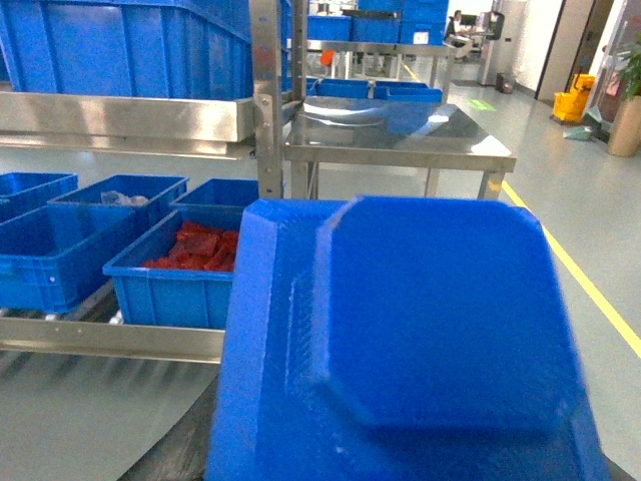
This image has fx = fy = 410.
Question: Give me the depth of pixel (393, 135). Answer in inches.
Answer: around 42.0in

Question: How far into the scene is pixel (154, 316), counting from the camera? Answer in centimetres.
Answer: around 102.2cm

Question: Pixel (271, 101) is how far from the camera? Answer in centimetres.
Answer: around 83.1cm

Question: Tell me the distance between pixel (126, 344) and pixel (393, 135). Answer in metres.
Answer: around 0.866m

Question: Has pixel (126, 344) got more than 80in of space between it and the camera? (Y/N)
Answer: N

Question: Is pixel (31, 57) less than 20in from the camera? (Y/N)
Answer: N

